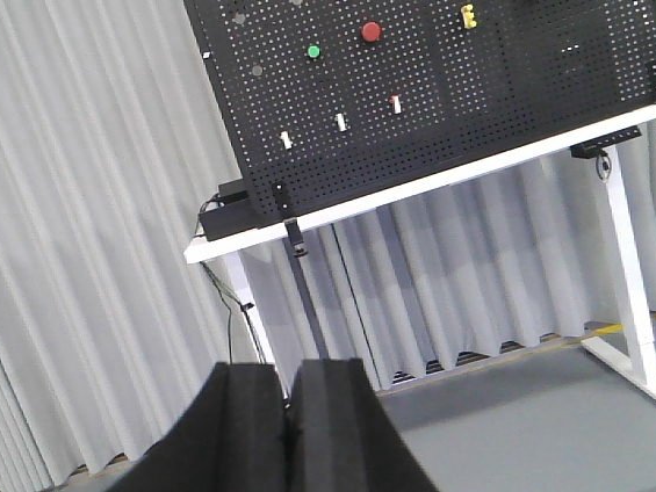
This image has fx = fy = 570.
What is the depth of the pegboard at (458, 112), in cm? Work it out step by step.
Real size ≈ 88.3 cm
Edges: (222, 112), (625, 112)
Size in pixels = 625 − 222 = 403 px
Depth = focal length × real size ÷ size in pixels = 570 × 88.3 ÷ 403 = 124.9 cm
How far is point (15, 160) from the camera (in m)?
1.886
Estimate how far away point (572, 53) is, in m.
1.239
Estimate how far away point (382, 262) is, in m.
2.005
